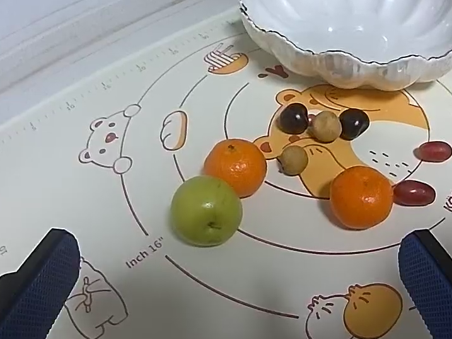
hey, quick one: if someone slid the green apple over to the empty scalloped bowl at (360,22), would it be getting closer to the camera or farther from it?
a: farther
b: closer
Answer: a
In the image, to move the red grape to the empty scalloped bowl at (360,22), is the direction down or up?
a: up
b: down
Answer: a
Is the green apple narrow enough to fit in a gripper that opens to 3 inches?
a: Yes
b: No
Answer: a
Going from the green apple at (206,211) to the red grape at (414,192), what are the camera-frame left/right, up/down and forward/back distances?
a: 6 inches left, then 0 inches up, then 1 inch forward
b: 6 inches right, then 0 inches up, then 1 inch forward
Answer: b
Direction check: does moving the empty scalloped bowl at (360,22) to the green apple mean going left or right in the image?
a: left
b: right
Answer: a
